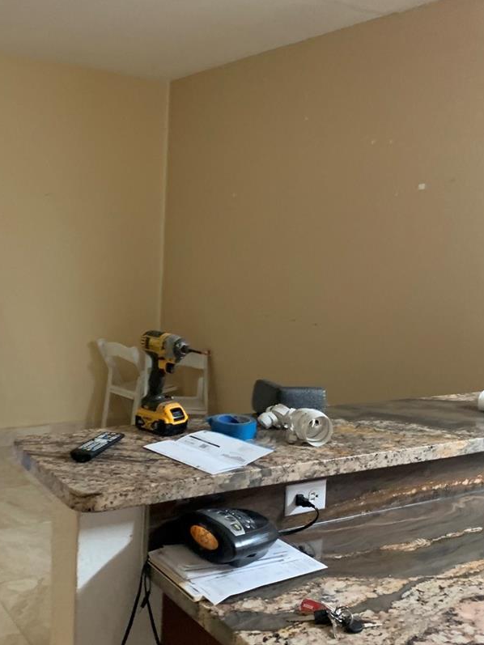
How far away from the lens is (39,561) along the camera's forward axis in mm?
2961

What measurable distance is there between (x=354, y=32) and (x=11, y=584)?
9.49 feet

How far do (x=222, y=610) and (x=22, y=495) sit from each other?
2873 millimetres

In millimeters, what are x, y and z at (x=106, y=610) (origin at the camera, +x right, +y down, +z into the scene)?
(-241, 512, 1245)

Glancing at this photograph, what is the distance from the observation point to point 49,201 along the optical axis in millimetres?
4492

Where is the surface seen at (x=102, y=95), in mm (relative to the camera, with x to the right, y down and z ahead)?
(-913, -1486, 4603)

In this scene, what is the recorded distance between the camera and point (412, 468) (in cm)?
166

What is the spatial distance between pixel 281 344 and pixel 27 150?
202 centimetres

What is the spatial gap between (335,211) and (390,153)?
415 millimetres

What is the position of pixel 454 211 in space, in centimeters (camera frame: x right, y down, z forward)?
(88, -46, 300)

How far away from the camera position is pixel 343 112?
3498 mm

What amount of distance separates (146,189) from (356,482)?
3659mm

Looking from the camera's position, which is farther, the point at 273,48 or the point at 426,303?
the point at 273,48

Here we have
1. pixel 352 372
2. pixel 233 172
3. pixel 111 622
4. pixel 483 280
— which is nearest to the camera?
pixel 111 622

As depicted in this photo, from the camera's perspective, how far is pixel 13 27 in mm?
3661

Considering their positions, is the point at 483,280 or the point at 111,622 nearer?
the point at 111,622

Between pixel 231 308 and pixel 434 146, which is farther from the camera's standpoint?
pixel 231 308

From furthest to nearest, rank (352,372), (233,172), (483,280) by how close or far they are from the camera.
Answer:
(233,172), (352,372), (483,280)

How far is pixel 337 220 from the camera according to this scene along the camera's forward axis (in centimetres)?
354

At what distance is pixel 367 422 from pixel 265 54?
2841mm

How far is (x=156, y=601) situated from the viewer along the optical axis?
1.31 meters

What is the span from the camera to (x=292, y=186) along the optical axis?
3806 millimetres

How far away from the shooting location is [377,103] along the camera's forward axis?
3.33 metres
